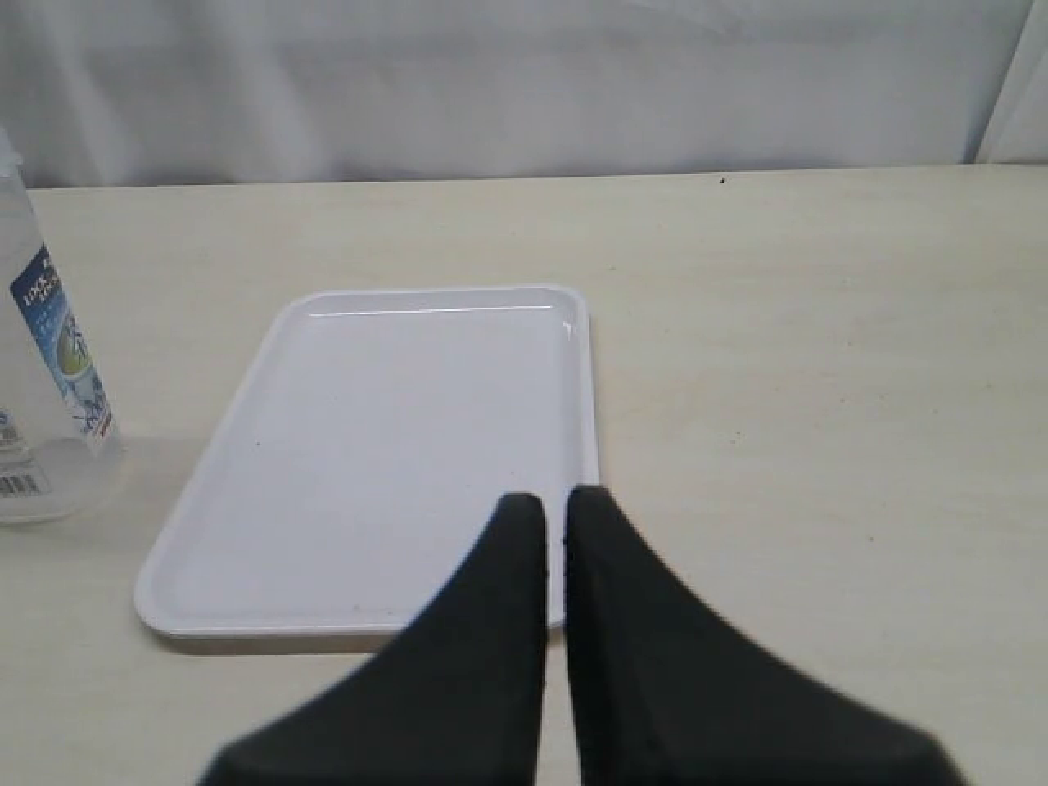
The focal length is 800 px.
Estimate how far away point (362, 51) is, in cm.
63.9
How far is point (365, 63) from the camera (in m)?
0.65
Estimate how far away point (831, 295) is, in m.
0.52
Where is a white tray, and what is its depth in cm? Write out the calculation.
Location: (387, 413)
Opposite edges: (196, 467), (596, 456)
Apparent size = sqrt((596 - 196)^2 + (467 - 456)^2) = 400 px
Actual size ≈ 19.5 cm
Depth = focal length * actual size / apparent size = 800 * 19.5 / 400 = 39.0 cm
